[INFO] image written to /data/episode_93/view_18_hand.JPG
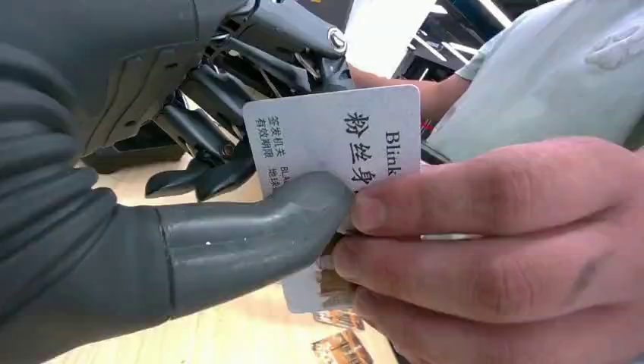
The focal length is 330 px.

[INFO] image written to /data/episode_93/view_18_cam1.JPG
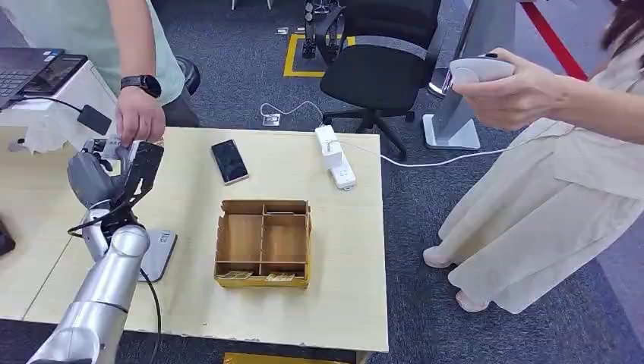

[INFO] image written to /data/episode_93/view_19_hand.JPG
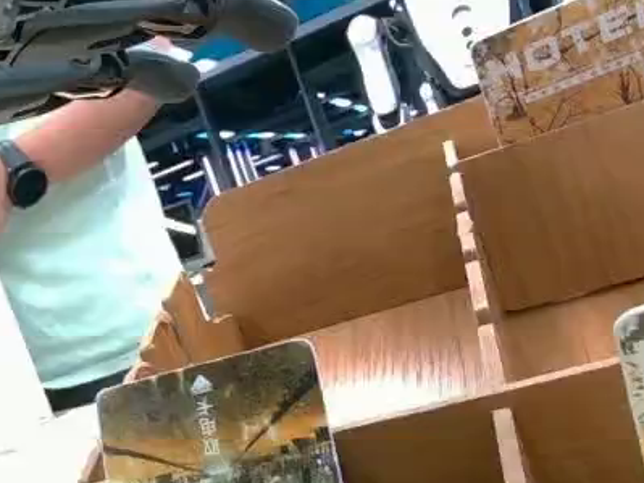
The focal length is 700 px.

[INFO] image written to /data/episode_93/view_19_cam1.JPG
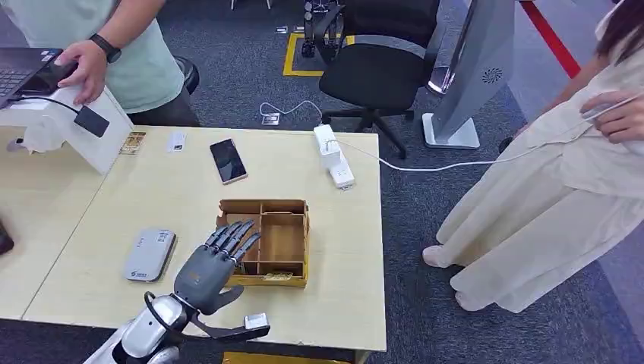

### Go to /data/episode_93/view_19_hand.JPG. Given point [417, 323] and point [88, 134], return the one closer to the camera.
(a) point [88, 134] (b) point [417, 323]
b

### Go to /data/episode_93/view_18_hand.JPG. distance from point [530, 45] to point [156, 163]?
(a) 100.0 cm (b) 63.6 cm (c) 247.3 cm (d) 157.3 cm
b

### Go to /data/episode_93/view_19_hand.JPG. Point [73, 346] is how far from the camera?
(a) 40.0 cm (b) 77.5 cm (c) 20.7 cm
b

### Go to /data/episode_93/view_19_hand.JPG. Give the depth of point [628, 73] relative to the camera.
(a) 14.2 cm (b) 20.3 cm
b

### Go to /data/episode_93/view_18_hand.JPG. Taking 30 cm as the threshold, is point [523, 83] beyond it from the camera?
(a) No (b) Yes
b

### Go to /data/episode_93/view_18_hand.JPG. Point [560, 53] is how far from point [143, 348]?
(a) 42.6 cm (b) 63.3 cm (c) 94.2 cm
b

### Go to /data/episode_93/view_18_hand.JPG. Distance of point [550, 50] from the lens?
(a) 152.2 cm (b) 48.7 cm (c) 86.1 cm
b

